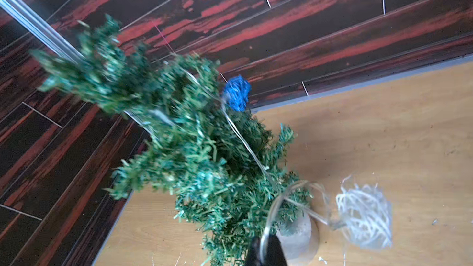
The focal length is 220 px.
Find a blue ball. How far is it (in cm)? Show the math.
Position in the image: (236, 93)
Endpoints: (224, 90), (248, 95)
Apparent span = √((248 - 224)² + (95 - 90)²) = 25 px
Physical span ≈ 2.3 cm
Depth = focal length × physical span / apparent span = 220 × 2.3 / 25 = 20.2 cm
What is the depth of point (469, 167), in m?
0.375
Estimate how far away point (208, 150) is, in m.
0.190
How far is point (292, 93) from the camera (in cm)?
68.7
